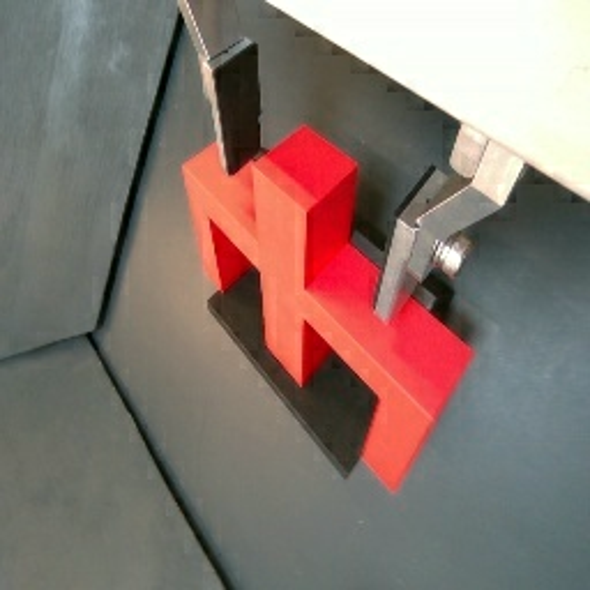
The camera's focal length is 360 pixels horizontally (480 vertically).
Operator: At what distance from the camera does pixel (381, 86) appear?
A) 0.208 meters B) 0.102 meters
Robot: A
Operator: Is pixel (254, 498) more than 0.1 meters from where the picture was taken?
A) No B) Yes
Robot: B
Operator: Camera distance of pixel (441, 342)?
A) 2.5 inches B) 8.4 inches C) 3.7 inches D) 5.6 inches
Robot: D
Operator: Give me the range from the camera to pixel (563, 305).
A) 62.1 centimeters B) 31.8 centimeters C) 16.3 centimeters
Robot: C
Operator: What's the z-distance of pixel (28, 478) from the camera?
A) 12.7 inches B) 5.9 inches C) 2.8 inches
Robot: A
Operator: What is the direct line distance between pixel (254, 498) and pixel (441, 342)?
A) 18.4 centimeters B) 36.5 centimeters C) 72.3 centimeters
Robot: A
